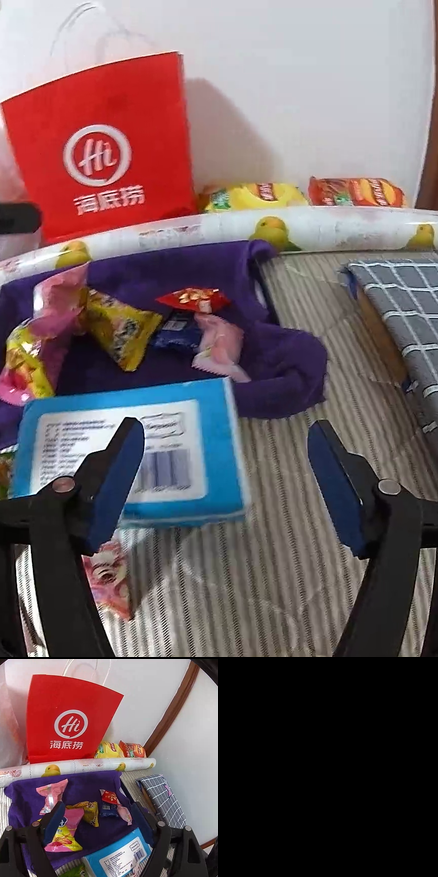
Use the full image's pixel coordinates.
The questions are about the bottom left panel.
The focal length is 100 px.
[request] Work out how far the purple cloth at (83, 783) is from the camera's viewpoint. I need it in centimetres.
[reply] about 30.1 cm
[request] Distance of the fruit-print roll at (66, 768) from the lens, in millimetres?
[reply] about 259 mm
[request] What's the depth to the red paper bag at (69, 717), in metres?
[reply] about 0.210 m
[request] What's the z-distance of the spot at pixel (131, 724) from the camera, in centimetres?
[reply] about 50.6 cm
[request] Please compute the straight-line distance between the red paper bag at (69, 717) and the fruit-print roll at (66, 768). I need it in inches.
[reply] about 5.2 in
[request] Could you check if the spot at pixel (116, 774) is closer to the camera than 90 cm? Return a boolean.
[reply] true
